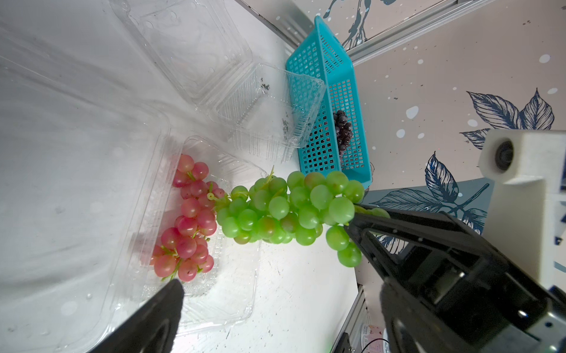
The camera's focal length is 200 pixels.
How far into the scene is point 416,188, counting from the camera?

0.589 m.

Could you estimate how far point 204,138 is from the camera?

0.276 m.

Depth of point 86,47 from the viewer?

0.184 m.

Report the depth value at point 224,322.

0.263 m.

